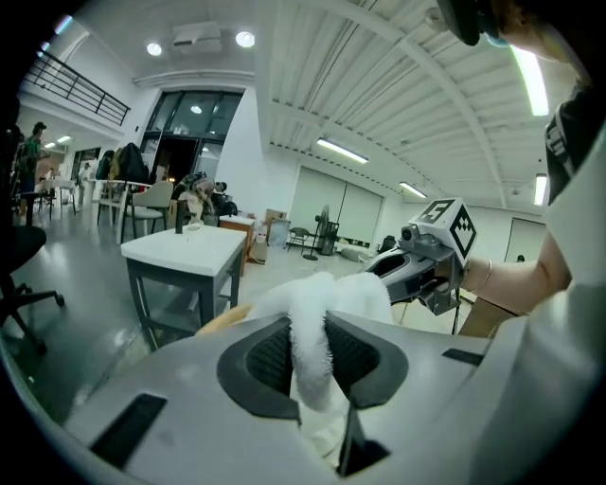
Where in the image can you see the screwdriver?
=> This photo doesn't show any screwdriver.
am i right that point 401,164 is further from camera than point 262,340
Write 1 for yes and 0 for no.
=> 1
Any towel in view? Write 1 for yes and 0 for no.
=> 1
For this image, determine the depth of point 205,227. No need to be exact.
=> 0.9 m
